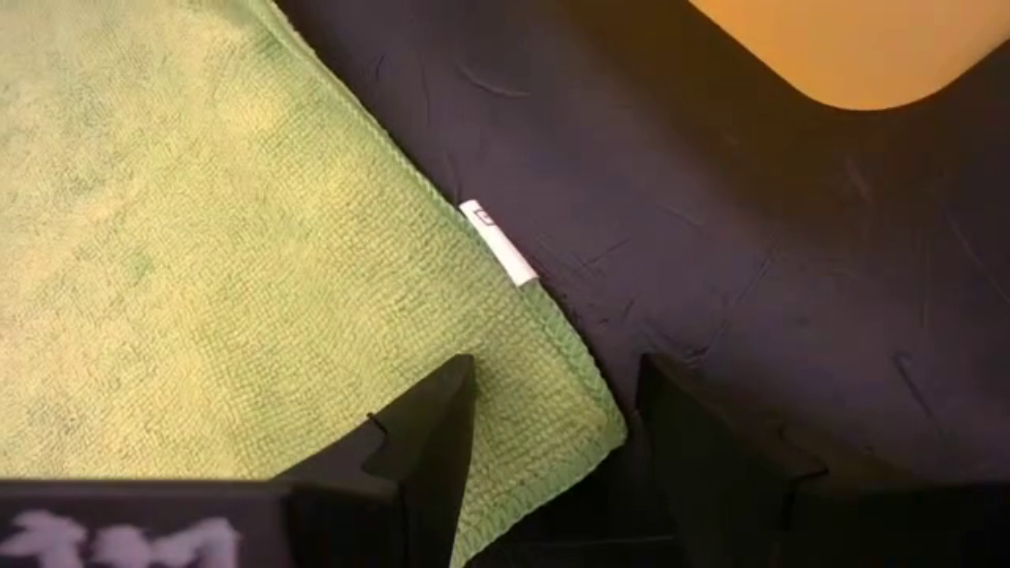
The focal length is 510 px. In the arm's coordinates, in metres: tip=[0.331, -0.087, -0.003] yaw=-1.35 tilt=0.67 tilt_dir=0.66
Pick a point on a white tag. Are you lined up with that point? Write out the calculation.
White tag: at (497, 245)
Spot straight below the gripper: (559, 376)
Offset right in the picture ≈ -0.014 m
Offset up in the picture ≈ 0.032 m
Picture right, in the arm's axes = (cos(yaw), sin(yaw)) = (cos(-1.35), sin(-1.35)) = (0.219, -0.976)
Picture up, in the arm's axes = (-sin(yaw), cos(yaw)) = (0.976, 0.219)
Move = offset right · picture right + offset up · picture up = -0.014 · (0.219, -0.976) + 0.032 · (0.976, 0.219) = (0.028, 0.021) m
Goal = tip + move = (0.331, -0.087) + (0.028, 0.021) = (0.359, -0.066) m
Length of the move = √(0.028² + 0.021²) = 0.035 m
Lined up (within 0.02 m)? 0.035 ≥ 0.02, so no
